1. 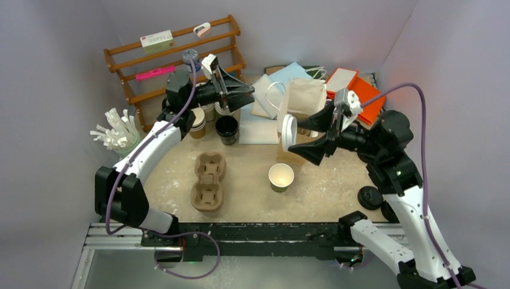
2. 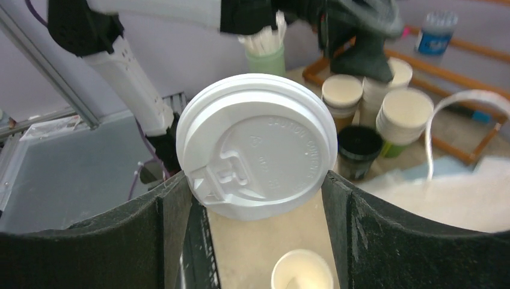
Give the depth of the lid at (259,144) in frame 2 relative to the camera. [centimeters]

13.0 centimetres.

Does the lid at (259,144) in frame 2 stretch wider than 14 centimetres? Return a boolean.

False

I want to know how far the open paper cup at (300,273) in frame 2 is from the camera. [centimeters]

39.1 centimetres.

